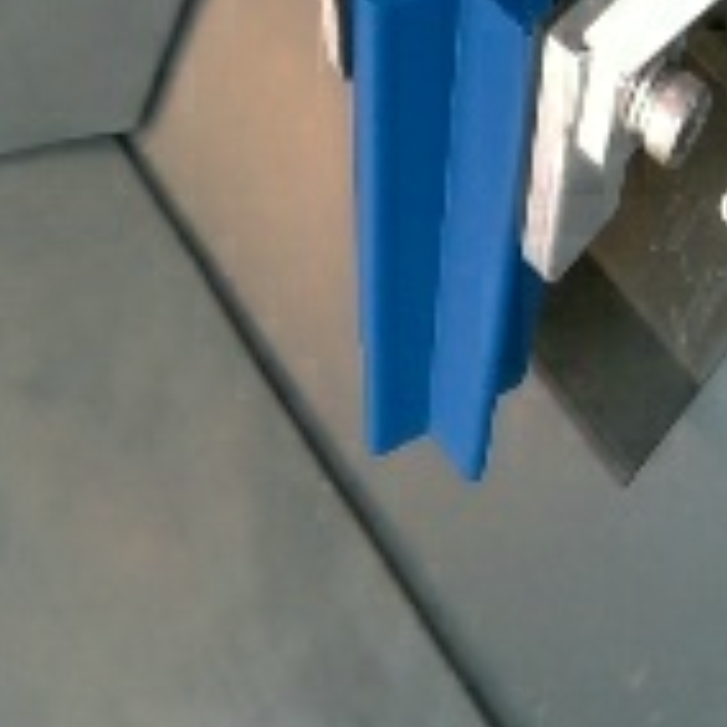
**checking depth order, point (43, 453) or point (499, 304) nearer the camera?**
Pretty sure it's point (499, 304).

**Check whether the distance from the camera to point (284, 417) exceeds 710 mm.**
nope

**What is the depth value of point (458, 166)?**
Roughly 135 mm from the viewpoint.

